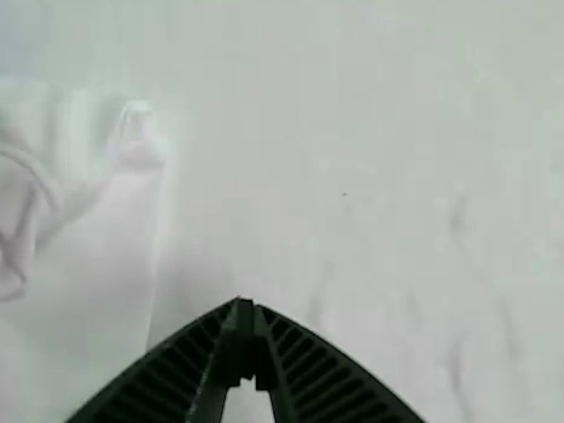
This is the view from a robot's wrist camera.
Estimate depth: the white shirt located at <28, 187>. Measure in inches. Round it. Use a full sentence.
The distance between the lens and the white shirt located at <28, 187> is 6 inches.

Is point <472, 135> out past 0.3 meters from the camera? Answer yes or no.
no

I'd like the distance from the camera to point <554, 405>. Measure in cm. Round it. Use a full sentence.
The camera sees point <554, 405> at a depth of 14 centimeters.

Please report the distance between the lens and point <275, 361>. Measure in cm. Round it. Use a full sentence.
From the lens, point <275, 361> is about 10 centimeters away.

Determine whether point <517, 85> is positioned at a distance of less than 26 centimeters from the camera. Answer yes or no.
yes

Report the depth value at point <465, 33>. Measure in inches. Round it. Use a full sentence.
The depth of point <465, 33> is 7 inches.

